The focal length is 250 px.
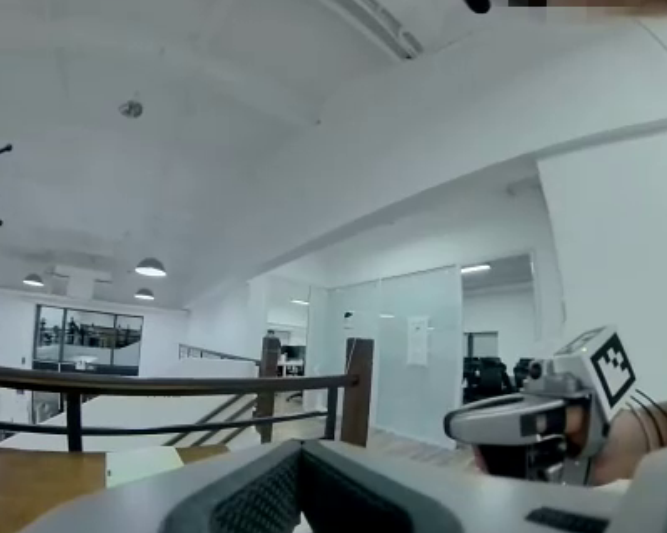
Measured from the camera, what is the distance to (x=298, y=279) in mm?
4686

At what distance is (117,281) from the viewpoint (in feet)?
17.873

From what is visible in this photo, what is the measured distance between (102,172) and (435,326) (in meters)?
5.390

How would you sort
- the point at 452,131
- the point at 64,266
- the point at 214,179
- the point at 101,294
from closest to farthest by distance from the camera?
the point at 452,131 < the point at 214,179 < the point at 64,266 < the point at 101,294

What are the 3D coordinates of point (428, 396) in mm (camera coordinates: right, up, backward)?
(1359, -1714, -3104)

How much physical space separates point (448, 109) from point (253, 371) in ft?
10.049

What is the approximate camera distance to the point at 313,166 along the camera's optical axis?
261.0 cm

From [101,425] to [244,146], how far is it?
11.558 feet

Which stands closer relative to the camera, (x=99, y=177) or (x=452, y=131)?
(x=452, y=131)

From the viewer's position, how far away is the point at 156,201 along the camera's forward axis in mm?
3817

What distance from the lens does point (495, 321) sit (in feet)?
19.092

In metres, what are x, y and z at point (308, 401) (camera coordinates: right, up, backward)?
(-0.414, -2.493, -4.205)

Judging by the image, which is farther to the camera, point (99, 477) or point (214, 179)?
point (214, 179)

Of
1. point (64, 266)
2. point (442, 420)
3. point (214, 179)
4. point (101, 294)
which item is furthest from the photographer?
point (101, 294)

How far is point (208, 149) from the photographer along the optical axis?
3.038m

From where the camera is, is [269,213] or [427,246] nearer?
[269,213]

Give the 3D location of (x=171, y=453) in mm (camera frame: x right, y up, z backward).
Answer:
(-560, -644, -611)

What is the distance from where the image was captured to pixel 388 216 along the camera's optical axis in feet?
6.336

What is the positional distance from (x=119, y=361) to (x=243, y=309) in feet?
16.647

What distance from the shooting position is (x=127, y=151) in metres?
2.703

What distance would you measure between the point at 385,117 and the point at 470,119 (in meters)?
0.742

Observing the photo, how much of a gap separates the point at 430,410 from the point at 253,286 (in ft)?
10.665

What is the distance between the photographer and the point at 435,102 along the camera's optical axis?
1677mm
